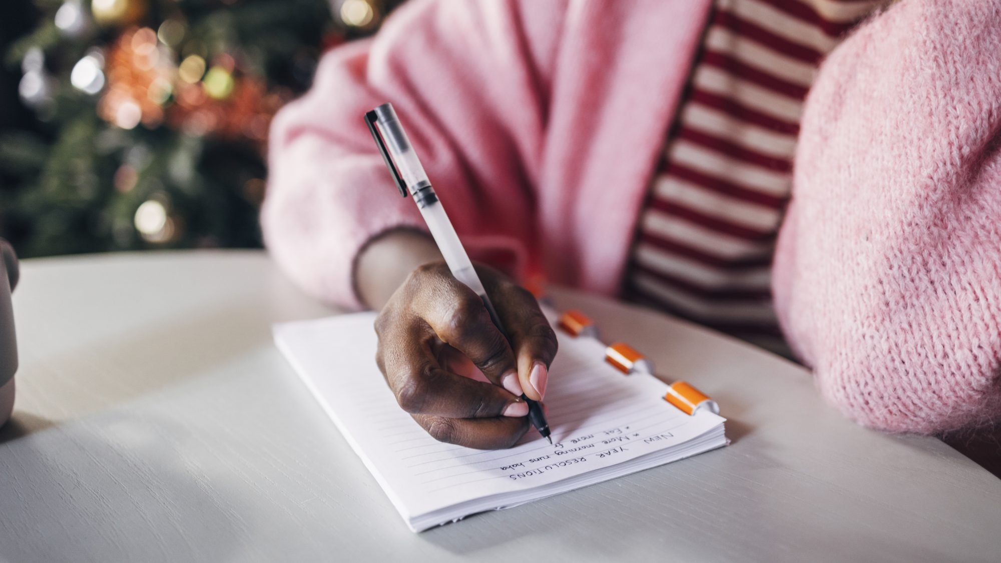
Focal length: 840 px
**From the image, estimate how long the pen at pixel (434, 217) really is.**
Roughly 147 mm.

**how long is the thing, the pen clip at pixel (384, 151)**
Around 36 mm long.

**How far is the pen clip at pixel (384, 151) from where the picture was taken?**
I'd estimate 336 mm.

